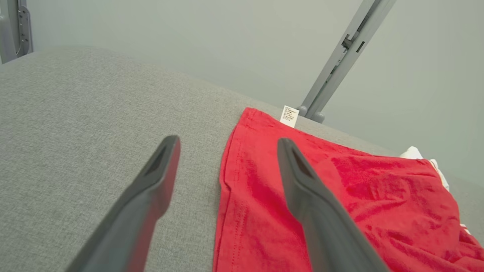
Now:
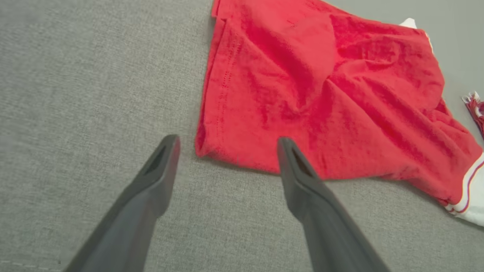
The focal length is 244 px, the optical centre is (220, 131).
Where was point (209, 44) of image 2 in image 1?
[218, 215]
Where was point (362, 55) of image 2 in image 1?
[372, 194]
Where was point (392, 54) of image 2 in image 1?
[403, 191]
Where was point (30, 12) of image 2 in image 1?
[58, 207]
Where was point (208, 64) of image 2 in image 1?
[218, 237]
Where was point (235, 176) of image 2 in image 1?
out of view
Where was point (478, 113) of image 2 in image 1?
out of view
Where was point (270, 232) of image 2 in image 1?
out of view
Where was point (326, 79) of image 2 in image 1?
hidden
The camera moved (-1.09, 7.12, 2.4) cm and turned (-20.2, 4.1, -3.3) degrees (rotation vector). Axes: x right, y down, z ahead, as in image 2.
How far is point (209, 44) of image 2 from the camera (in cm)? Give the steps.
Match in image 1: (218, 215)
Lens distortion: small
Without the rotation = (218, 215) rotated by (20.2, -4.1, 3.3) degrees = (199, 125)
Shift in y = 125 − 44 = 81 px
Pixels from centre = 125 − 131 = -6 px
Depth = (focal length × move down − pixels from centre × move ahead) / shift = (244 × 7.12 − (-6) × 2.4) / 81 = (1737.28 − (-14.4)) / 81 = 1751.68 / 81 = 21.6 cm
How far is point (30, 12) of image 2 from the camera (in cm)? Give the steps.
Match in image 1: (58, 207)
Lens distortion: too large to triangulate
Depth ≈ 17.1 cm
